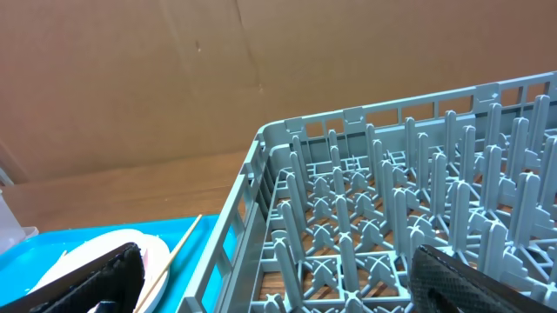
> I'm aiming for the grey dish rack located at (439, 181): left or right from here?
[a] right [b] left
a
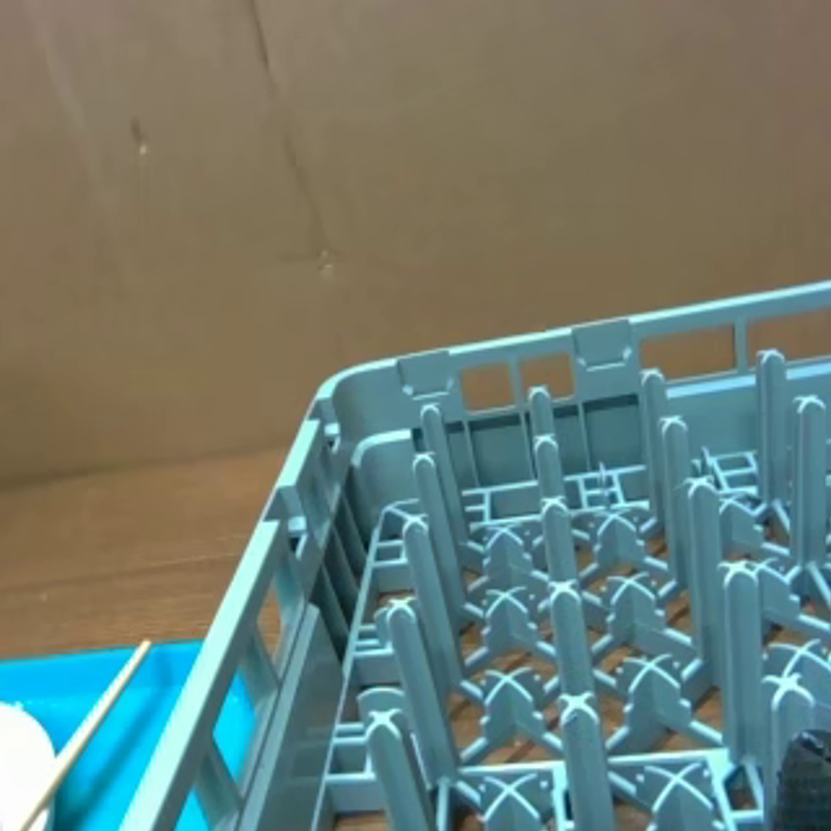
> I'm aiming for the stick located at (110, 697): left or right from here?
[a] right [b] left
b
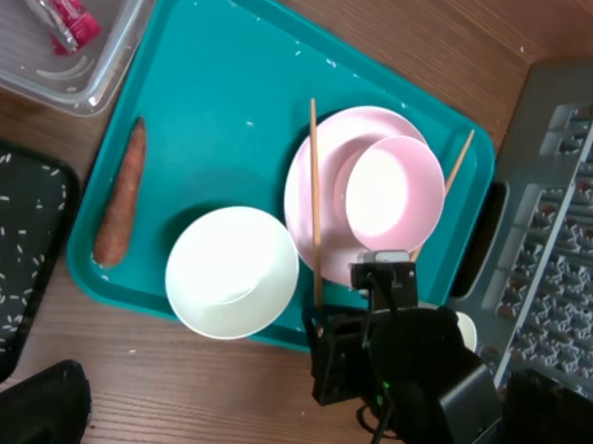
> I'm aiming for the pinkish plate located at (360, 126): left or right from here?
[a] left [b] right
b
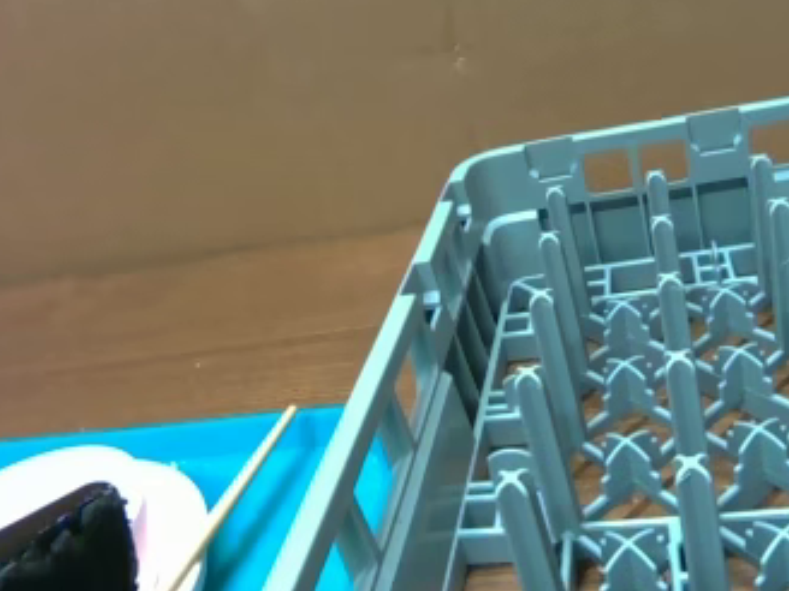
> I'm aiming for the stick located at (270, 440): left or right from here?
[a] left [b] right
a
